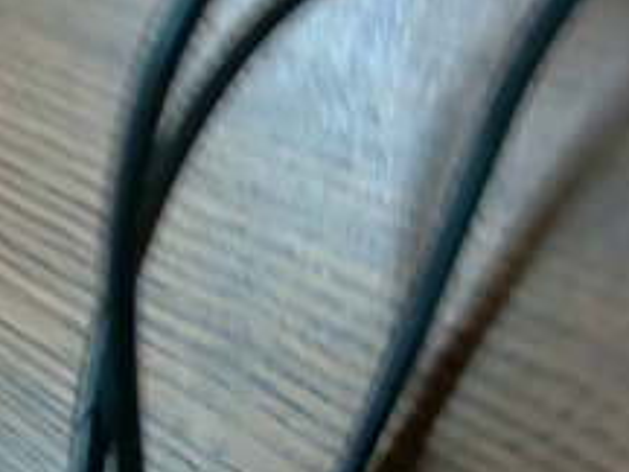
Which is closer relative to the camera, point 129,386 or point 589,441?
point 589,441

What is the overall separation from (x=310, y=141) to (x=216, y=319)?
2.7cm

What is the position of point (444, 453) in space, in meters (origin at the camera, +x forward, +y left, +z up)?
(0.113, -0.015, -0.025)

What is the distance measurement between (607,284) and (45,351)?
0.268 feet

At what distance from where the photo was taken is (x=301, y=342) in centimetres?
12.3

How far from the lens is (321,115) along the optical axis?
124 mm

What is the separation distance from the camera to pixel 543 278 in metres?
0.110

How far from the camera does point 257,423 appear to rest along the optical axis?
0.125 metres

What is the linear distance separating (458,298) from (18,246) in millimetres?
72

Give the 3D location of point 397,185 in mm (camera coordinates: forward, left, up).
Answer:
(119, -9, 6)

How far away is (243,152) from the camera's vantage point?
12.9 cm

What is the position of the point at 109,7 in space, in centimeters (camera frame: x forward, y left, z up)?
(14.3, 3.1, 3.5)

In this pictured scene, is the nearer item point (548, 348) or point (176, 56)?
point (548, 348)

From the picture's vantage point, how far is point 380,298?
0.118 meters

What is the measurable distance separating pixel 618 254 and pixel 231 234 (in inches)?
1.90

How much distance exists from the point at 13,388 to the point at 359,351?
0.061 meters

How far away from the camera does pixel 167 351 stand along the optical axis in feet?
0.434

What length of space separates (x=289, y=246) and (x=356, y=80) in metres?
0.022

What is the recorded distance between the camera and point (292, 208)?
12.5 cm

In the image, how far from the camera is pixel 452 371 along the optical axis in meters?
0.113
